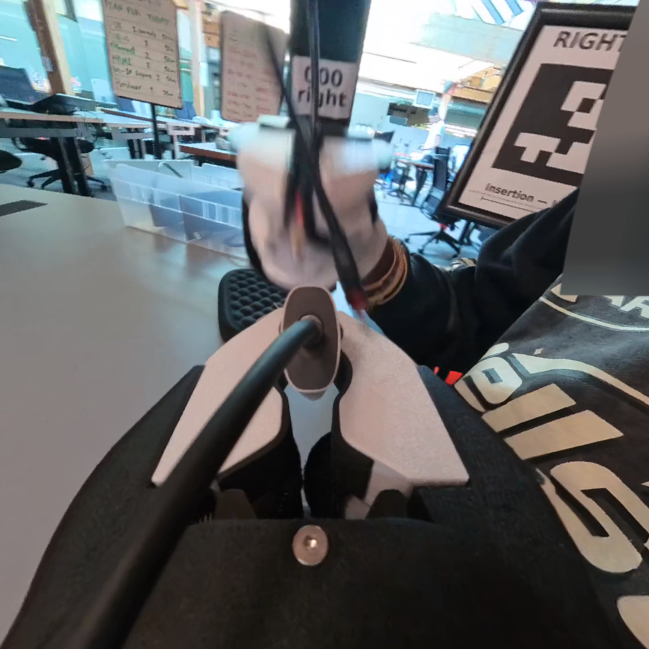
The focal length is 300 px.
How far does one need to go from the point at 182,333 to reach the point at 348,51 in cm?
25.5

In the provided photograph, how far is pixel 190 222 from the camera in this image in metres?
0.49

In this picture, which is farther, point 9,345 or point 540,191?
point 540,191

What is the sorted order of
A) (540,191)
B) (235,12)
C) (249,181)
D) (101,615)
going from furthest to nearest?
(235,12) → (540,191) → (249,181) → (101,615)

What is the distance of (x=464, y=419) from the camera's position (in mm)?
76

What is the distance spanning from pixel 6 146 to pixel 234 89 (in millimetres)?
3599

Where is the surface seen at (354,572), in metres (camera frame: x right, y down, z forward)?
(0.005, 0.038, 0.045)

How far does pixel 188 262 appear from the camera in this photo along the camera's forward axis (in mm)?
445

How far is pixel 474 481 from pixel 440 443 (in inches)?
0.40

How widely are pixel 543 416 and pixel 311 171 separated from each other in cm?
20.5

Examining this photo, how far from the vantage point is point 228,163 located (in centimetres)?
162.4

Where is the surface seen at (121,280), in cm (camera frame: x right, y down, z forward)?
(-25.1, -5.2, 36.6)

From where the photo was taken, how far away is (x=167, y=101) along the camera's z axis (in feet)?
4.06

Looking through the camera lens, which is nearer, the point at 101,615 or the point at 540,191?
the point at 101,615

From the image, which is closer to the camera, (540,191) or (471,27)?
(540,191)

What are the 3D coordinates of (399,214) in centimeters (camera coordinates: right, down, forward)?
(115.0, -167.2, 479.4)

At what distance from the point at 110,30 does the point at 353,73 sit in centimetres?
149.3

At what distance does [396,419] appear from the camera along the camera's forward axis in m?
0.08

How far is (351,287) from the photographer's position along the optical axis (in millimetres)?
138

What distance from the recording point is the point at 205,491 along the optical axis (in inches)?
2.28

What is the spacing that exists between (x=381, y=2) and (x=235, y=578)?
6.66 meters

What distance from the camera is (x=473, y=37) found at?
193.84 inches

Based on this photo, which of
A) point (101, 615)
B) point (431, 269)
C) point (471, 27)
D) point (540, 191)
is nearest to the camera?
point (101, 615)
